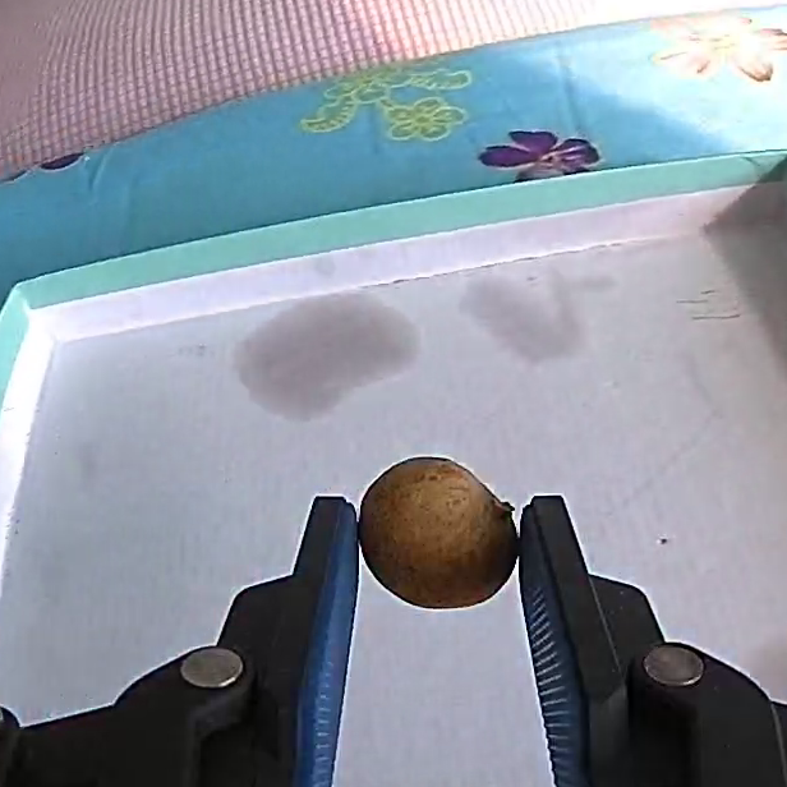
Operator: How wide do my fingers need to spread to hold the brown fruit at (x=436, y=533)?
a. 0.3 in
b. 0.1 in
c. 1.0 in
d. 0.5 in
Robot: c
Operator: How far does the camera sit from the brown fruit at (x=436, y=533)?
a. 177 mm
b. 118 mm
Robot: b
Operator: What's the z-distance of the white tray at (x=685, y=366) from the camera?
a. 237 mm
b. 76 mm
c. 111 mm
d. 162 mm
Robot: a
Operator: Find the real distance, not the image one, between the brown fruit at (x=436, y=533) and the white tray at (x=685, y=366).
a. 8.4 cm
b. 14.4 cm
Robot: b
